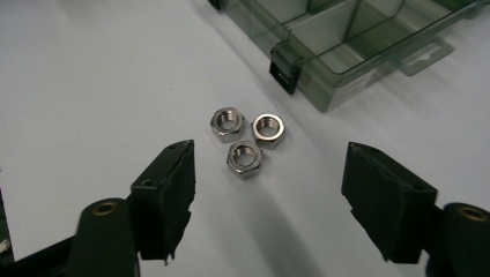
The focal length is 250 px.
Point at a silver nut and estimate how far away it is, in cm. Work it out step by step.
Position in the image: (244, 159)
Opposite edges: (244, 141), (244, 178)
Span in pixels = 178 - 141 = 37 px
True span ≈ 2.3 cm
Depth = focal length × true span / span in pixels = 250 × 2.3 / 37 = 15.5 cm
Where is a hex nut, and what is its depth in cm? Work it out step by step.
Position in the image: (267, 121)
Opposite edges: (268, 114), (268, 148)
Span in pixels = 148 - 114 = 34 px
True span ≈ 2.3 cm
Depth = focal length × true span / span in pixels = 250 × 2.3 / 34 = 16.9 cm
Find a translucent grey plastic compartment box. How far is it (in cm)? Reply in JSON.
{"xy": [338, 43], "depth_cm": 20.8}
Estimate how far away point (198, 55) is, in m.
0.215
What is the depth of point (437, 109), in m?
0.177
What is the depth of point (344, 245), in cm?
13.9
